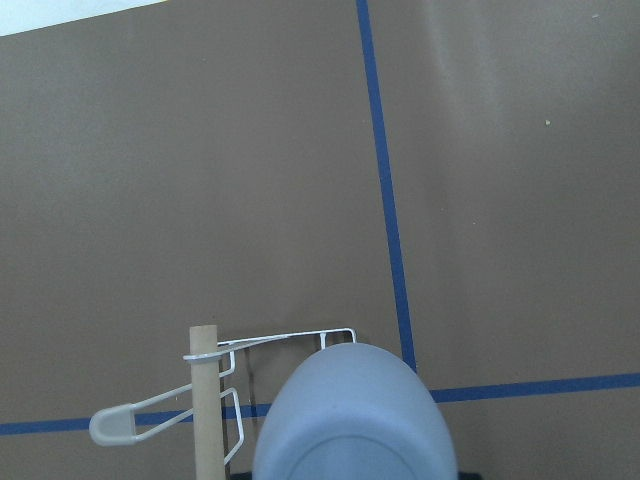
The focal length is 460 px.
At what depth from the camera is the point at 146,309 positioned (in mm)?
414

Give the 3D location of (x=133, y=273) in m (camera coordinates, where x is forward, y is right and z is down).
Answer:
(0.421, -0.169, 0.029)

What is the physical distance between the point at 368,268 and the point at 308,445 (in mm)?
258

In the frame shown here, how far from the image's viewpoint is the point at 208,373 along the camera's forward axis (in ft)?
0.663

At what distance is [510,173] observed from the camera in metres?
0.377

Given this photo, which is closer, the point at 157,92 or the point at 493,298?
the point at 493,298

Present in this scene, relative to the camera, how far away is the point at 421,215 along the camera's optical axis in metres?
0.384

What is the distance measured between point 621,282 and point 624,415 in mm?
97

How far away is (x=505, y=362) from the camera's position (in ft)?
1.176

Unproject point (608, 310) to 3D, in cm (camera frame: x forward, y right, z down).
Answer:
(35.1, 21.8, 5.2)

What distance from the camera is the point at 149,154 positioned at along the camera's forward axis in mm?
433

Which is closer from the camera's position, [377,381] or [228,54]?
[377,381]

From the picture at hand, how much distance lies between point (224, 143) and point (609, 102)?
0.324 metres

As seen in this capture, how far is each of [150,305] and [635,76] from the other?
0.448 metres

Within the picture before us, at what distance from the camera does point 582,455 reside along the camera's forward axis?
0.338 m

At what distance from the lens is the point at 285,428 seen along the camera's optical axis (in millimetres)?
142

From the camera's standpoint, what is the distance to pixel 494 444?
0.350 m

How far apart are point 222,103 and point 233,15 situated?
0.087 m

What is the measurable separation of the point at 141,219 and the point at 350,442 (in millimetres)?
350

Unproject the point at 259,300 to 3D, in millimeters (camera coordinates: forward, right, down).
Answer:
(399, -52, 50)

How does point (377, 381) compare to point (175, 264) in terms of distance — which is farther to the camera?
point (175, 264)

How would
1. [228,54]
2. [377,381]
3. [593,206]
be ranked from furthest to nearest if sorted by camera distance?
[228,54] → [593,206] → [377,381]

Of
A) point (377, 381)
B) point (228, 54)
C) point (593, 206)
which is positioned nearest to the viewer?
point (377, 381)
